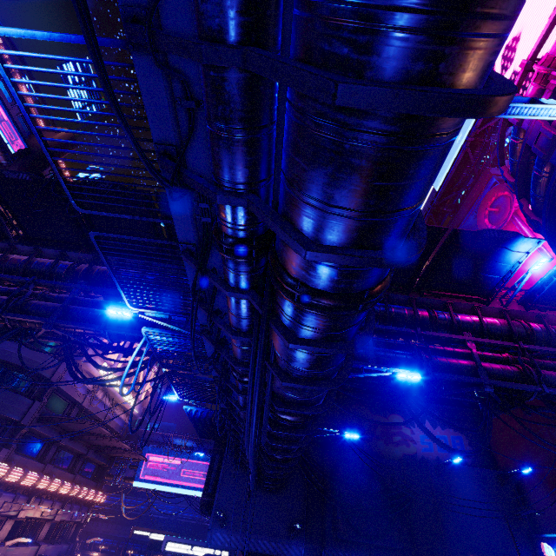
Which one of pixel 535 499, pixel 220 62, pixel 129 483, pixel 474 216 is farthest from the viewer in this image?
pixel 129 483

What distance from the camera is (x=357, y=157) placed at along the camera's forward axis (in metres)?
2.39

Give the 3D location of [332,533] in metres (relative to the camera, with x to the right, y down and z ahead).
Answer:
(3.54, 16.68, 18.12)

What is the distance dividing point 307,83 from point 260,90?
3.55 feet

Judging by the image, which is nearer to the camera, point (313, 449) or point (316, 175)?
point (316, 175)

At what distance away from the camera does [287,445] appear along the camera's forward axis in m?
9.19

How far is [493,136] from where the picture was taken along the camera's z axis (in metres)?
27.8

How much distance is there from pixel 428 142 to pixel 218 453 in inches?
911

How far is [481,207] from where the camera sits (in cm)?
2505

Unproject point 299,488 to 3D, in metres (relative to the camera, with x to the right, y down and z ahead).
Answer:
(1.41, 14.00, 18.47)

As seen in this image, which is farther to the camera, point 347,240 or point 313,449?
point 313,449

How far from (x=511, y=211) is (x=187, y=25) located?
1052 inches

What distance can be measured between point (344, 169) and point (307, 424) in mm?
7940

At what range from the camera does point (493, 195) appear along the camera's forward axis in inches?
945

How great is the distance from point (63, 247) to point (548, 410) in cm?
2654

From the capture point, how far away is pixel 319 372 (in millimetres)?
5434

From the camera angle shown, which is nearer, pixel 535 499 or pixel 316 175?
pixel 316 175

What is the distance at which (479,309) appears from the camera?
15438 mm

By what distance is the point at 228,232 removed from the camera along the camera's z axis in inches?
169

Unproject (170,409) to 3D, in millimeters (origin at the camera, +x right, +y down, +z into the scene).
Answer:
(-27980, 34324, 72500)

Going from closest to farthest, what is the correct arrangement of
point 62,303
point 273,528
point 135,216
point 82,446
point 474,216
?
point 135,216 → point 62,303 → point 273,528 → point 82,446 → point 474,216

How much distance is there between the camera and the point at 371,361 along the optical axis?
1262 centimetres

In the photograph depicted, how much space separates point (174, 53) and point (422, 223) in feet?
10.9
